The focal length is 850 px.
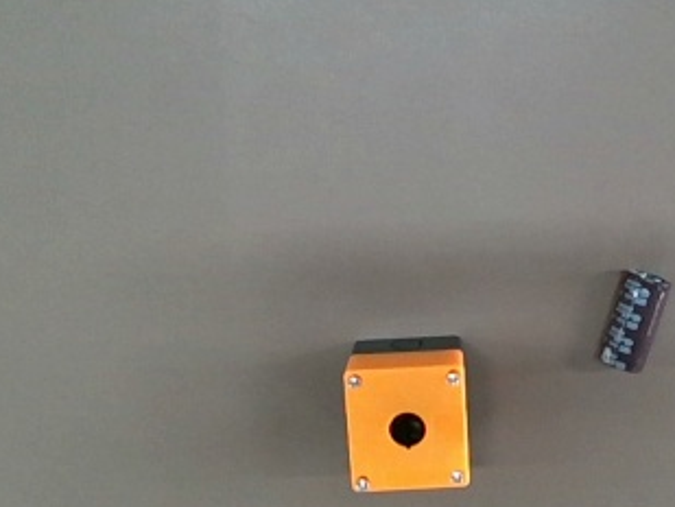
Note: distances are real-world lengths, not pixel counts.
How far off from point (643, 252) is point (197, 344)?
299mm

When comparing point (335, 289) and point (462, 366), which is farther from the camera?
point (335, 289)

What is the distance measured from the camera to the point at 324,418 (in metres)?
0.576

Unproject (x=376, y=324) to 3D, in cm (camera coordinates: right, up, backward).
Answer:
(2.7, -4.7, -55.9)

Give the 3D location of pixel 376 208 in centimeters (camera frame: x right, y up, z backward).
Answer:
(2.6, 2.9, -54.4)

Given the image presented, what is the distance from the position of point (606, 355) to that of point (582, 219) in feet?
0.289

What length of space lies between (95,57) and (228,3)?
9.1 cm

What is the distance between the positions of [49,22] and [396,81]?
217 mm

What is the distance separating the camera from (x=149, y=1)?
1.756 ft

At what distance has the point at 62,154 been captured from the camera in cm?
56.2

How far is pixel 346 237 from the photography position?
550mm

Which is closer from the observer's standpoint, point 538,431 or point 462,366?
point 462,366

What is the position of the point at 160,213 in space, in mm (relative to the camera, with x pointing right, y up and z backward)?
(-111, 26, -562)

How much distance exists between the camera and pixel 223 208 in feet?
1.824

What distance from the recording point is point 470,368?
1.828ft

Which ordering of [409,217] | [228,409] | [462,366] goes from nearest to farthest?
[462,366], [409,217], [228,409]

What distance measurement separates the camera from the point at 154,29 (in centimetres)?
53.9

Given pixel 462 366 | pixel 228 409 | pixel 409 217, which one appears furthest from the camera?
pixel 228 409

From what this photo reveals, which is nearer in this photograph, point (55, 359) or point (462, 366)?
point (462, 366)

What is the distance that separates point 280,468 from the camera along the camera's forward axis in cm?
58.7

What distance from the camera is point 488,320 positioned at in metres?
0.549

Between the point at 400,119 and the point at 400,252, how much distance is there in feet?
0.280
